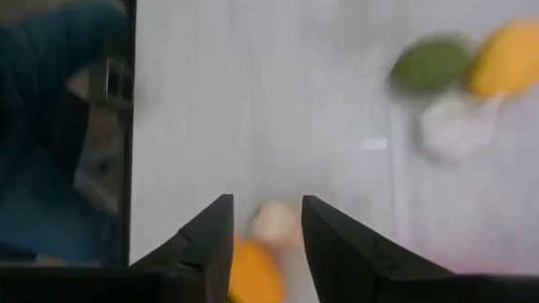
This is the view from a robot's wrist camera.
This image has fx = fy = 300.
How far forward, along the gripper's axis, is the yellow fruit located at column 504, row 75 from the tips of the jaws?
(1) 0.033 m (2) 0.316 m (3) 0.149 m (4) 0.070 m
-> 3
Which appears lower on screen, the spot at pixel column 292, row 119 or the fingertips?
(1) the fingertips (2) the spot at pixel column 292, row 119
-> 1
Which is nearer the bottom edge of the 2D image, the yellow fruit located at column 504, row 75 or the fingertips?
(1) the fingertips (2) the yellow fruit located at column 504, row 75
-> 1
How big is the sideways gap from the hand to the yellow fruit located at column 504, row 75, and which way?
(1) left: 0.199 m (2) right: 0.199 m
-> 2
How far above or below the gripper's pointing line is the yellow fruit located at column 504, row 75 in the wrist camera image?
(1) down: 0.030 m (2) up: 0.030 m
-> 2
